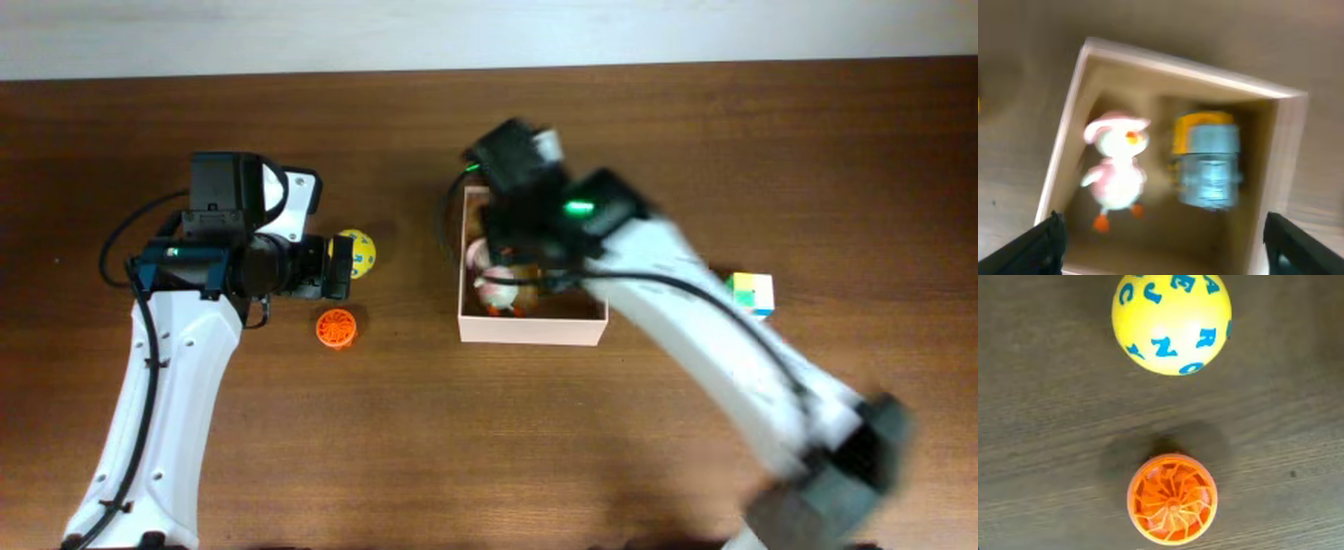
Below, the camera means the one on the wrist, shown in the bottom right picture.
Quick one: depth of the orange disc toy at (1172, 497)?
24.1 centimetres.
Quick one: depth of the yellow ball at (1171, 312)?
21.1 centimetres.
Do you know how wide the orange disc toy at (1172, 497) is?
5.1 centimetres.
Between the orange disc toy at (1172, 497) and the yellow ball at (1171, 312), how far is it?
10.4 centimetres.
